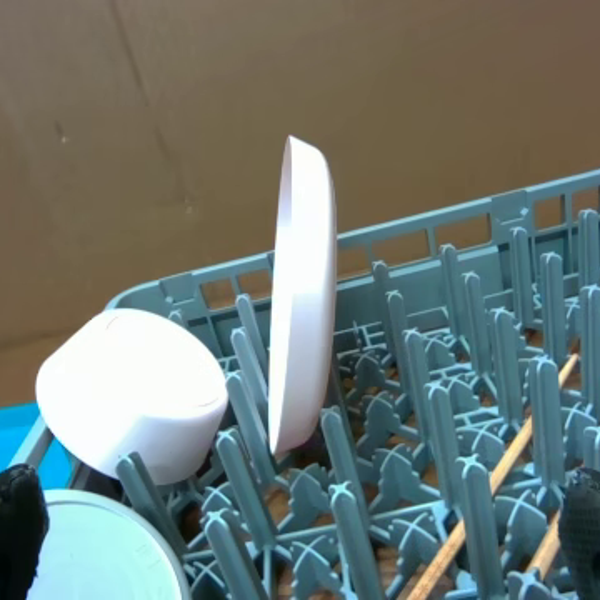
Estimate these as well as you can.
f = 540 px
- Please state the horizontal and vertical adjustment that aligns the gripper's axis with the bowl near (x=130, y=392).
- Left 9.8 centimeters, then down 10.7 centimeters
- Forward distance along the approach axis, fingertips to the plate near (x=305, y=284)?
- 15.0 centimeters
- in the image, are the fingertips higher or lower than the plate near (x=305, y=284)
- Lower
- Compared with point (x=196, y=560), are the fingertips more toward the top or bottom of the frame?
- Top
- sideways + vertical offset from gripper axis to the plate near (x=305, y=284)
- Right 0.2 centimeters, then down 2.3 centimeters
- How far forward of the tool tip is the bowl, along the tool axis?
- 18.7 centimeters
